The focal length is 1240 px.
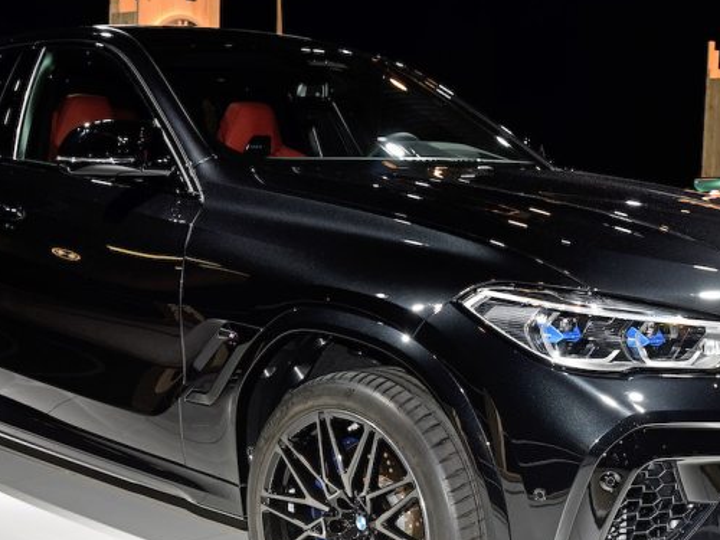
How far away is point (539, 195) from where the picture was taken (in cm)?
291

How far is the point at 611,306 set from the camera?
2.33m

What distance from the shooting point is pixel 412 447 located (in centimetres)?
243

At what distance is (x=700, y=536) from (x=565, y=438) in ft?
1.08

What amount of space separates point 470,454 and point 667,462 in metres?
0.37

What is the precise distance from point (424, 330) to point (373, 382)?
17cm

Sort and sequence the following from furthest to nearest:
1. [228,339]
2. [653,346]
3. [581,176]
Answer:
1. [581,176]
2. [228,339]
3. [653,346]

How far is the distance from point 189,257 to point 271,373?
35cm

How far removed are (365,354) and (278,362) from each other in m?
0.24

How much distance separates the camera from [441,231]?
254 cm

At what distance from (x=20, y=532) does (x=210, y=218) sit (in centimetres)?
130

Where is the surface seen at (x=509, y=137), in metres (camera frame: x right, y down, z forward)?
(0.46, -0.41, 3.87)

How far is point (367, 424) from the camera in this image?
2.52 metres

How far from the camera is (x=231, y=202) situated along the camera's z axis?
2.89m

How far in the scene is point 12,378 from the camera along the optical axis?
3435 millimetres

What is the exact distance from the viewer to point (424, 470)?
2419 mm

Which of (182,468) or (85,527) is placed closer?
(182,468)

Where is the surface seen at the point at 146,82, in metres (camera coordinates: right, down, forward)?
(-0.55, -0.48, 3.18)

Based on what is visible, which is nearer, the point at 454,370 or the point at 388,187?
the point at 454,370

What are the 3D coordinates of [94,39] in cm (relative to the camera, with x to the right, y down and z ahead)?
(-74, -64, 344)

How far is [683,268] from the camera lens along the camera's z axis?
2.43m

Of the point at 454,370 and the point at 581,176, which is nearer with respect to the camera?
the point at 454,370

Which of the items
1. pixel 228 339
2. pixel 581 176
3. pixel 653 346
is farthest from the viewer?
pixel 581 176
